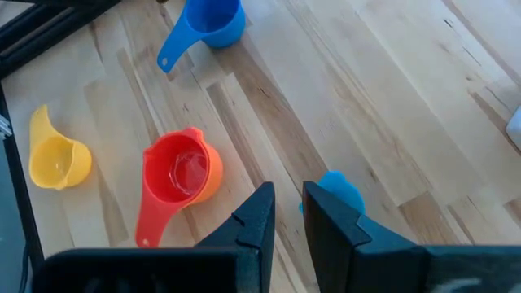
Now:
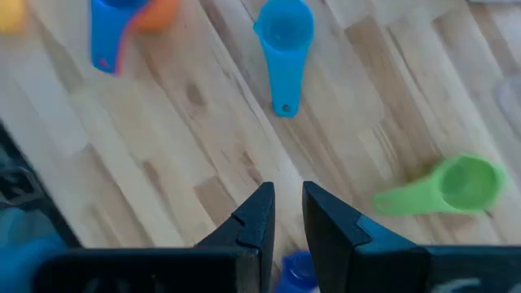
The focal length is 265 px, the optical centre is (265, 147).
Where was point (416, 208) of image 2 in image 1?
out of view
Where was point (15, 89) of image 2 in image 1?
[67, 236]
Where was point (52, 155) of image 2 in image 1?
out of view
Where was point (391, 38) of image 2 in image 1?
[456, 220]
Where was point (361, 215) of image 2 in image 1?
on the gripper
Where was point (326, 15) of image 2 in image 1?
[377, 190]
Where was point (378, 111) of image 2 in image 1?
out of view
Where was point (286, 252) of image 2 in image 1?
out of view
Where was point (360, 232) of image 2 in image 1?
on the gripper
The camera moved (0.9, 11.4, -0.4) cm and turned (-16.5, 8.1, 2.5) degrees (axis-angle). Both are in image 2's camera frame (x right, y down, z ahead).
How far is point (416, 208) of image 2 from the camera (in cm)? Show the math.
Same point in image 1: out of view, so can't triangulate
Depth by eye: about 30.1 cm
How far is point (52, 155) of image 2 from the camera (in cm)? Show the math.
Same point in image 1: out of view, so can't triangulate
Depth by eye: about 35.8 cm
